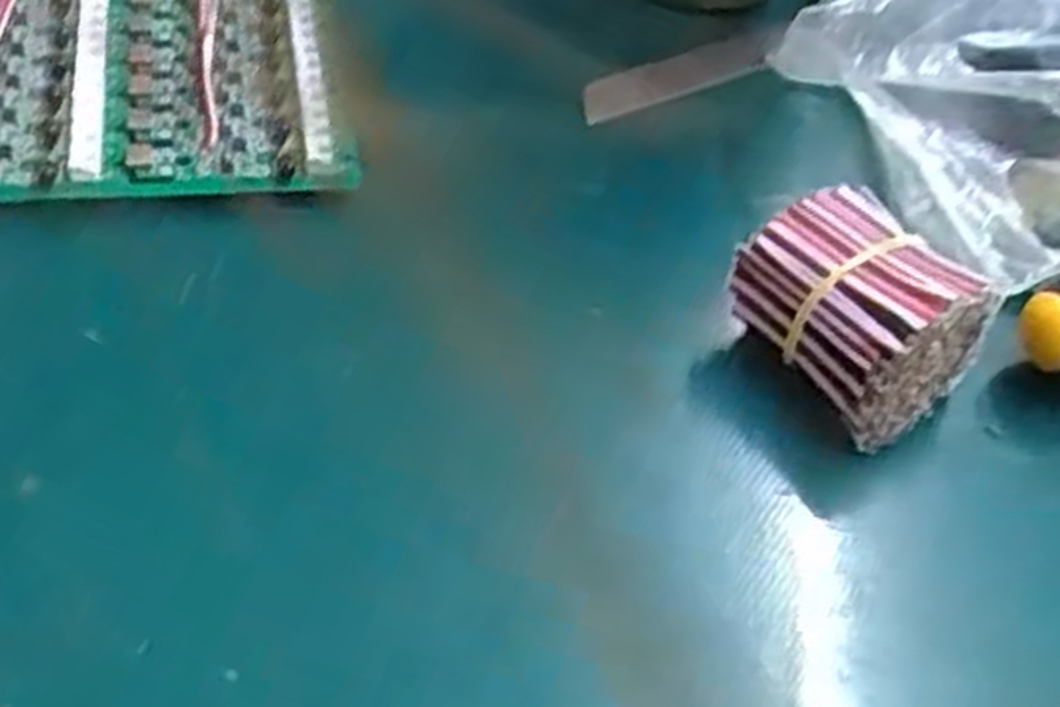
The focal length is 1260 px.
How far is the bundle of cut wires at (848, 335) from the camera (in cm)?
30.6
